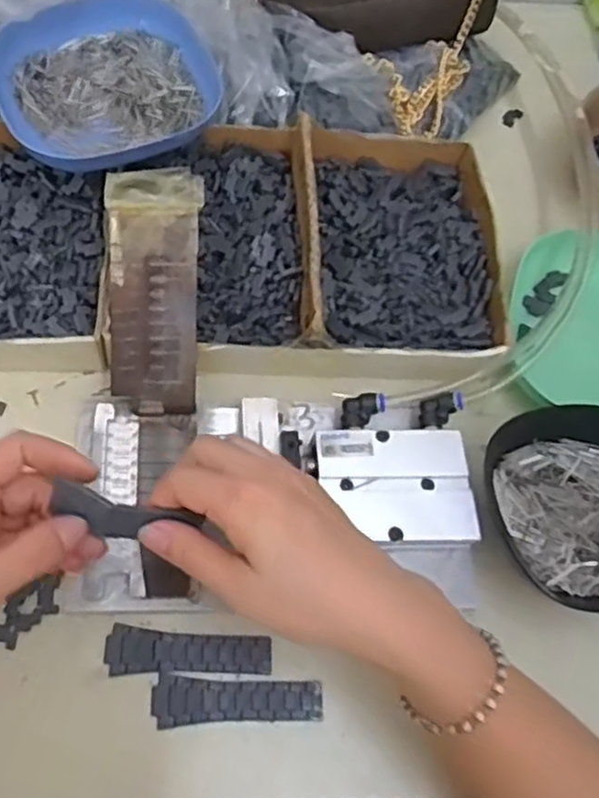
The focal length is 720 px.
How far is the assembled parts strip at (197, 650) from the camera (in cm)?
37.8
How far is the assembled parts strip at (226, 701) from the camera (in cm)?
36.8
